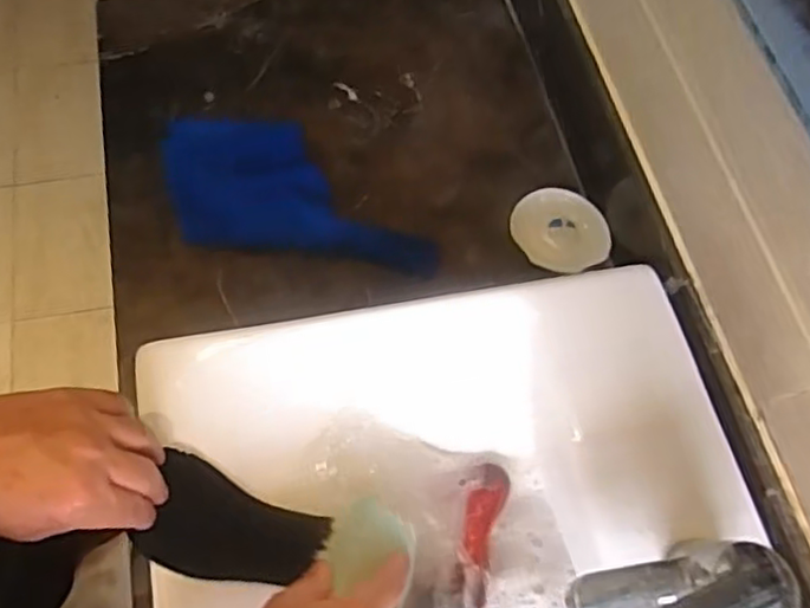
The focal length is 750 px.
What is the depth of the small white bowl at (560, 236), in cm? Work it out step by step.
Edge pixels: (509, 230), (610, 230)
Physical size ≈ 10.3 cm
Size in pixels = 610 - 509 = 101 px
Depth = focal length × physical size / size in pixels = 750 × 10.3 / 101 = 76.5 cm
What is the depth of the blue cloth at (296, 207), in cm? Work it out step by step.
Edge pixels: (172, 211), (434, 245)
Physical size ≈ 27.1 cm
Size in pixels = √((434 - 172)² + (245 - 211)²) = 264 px
Depth = focal length × physical size / size in pixels = 750 × 27.1 / 264 = 77.0 cm
